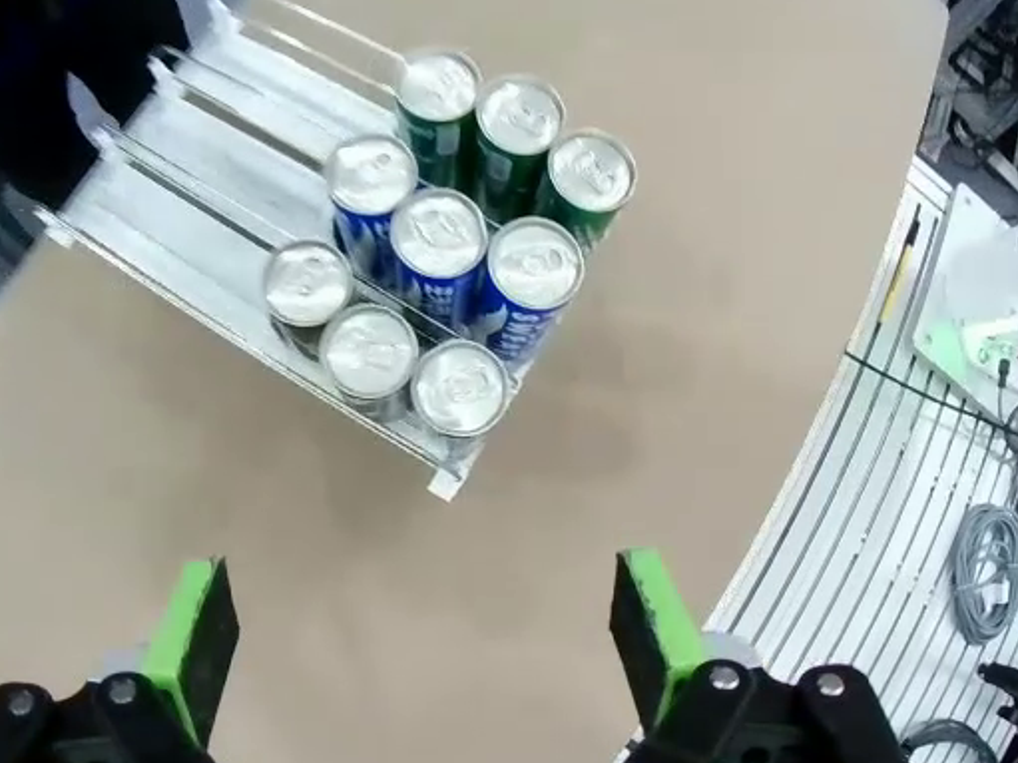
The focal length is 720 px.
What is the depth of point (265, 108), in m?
0.55
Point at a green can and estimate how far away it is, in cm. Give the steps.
Pixel: (592, 174)
Opposite edges: (548, 156), (620, 208)
Apparent size = sqrt((620 - 548)^2 + (208 - 156)^2) = 89 px
True size: about 5.1 cm
Distance from the camera = focal length * true size / apparent size = 720 * 5.1 / 89 = 41.3 cm
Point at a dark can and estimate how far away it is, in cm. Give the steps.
Pixel: (437, 88)
Opposite edges: (398, 115), (472, 121)
Apparent size = sqrt((472 - 398)^2 + (121 - 115)^2) = 74 px
True size: about 4.4 cm
Distance from the camera = focal length * true size / apparent size = 720 * 4.4 / 74 = 42.8 cm
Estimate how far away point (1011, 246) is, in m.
0.56
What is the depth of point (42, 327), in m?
0.52
